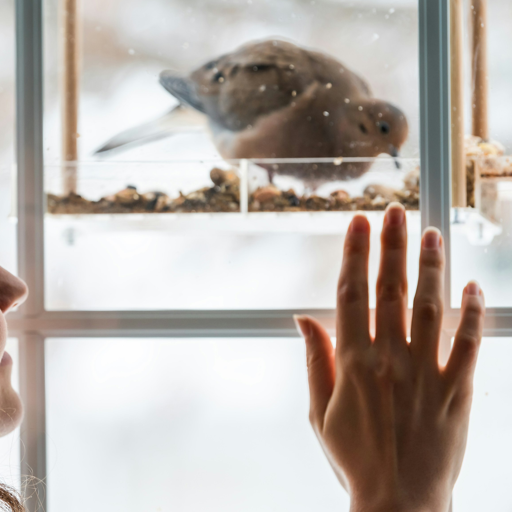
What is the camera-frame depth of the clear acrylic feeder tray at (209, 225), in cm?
159.3
